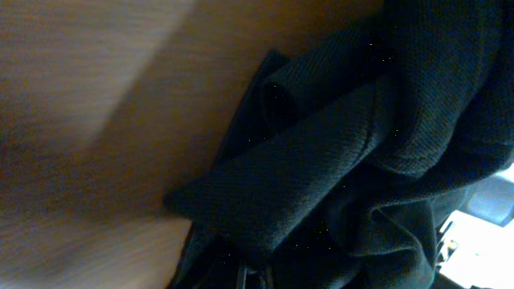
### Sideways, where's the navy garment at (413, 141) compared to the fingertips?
0.044 m to the right

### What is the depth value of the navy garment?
0.071 m

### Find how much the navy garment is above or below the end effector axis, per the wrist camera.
0.042 m up

